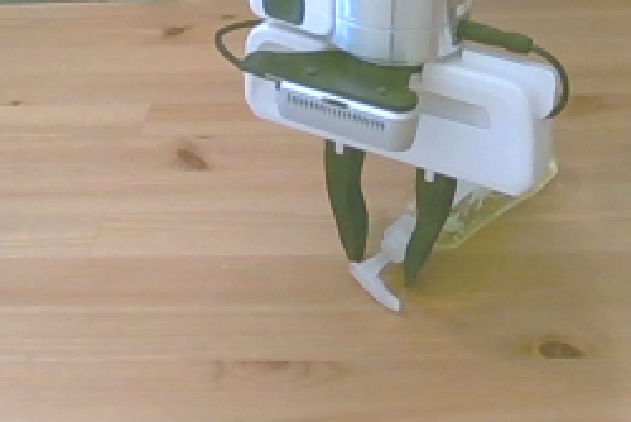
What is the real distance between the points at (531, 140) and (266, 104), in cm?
17.9
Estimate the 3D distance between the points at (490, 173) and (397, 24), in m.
0.107
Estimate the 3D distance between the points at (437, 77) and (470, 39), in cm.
2.9
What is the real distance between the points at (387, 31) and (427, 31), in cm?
2.3
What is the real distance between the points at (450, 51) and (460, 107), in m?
0.033
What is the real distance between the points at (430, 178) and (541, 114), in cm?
8.3
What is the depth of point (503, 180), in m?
0.577
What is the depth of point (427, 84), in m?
0.576
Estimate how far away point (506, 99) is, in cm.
55.5
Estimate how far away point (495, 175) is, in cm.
57.8
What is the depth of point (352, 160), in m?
0.636
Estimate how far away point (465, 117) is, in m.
0.576
